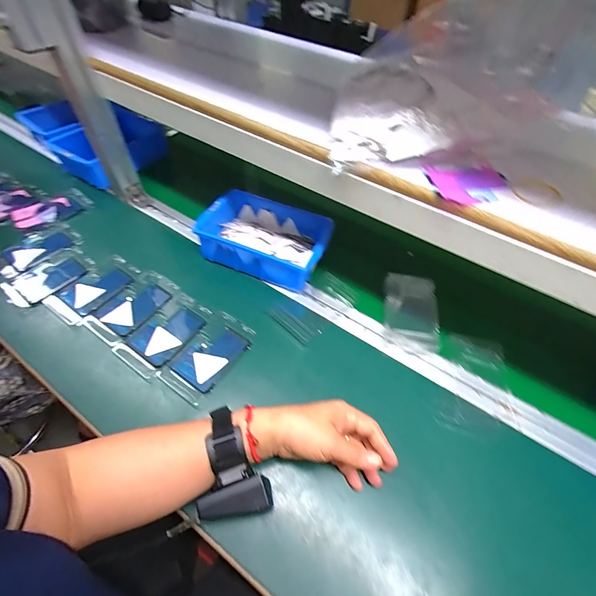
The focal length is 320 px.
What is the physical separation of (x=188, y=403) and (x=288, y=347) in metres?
0.148

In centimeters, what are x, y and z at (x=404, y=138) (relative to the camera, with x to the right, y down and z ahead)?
(10.4, -15.6, 31.2)

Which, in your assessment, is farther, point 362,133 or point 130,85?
point 130,85

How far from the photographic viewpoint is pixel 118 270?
50.9cm

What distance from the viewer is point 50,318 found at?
461mm

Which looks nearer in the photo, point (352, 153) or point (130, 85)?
point (352, 153)

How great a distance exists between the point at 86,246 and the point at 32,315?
0.140 metres

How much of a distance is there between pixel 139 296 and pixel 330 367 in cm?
30.6

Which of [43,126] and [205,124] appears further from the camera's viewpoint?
[43,126]

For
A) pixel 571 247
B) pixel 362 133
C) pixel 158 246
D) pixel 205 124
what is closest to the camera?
pixel 571 247

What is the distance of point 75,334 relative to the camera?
450 mm

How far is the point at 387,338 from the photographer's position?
45.4 cm

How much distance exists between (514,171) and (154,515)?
19.71 inches

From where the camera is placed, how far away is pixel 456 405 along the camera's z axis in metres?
0.403

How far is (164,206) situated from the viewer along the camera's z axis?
0.613 metres

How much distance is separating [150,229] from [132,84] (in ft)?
0.717

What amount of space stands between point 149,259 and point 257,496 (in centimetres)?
41.2

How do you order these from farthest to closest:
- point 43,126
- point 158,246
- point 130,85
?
1. point 43,126
2. point 158,246
3. point 130,85

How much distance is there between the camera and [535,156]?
33.3 centimetres

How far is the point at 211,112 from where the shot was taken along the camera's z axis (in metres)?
0.394

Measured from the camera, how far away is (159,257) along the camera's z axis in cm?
54.9

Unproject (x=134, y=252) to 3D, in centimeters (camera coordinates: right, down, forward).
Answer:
(-27.8, -7.7, 54.3)

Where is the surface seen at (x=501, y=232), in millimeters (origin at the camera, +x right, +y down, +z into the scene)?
(186, -60, 293)
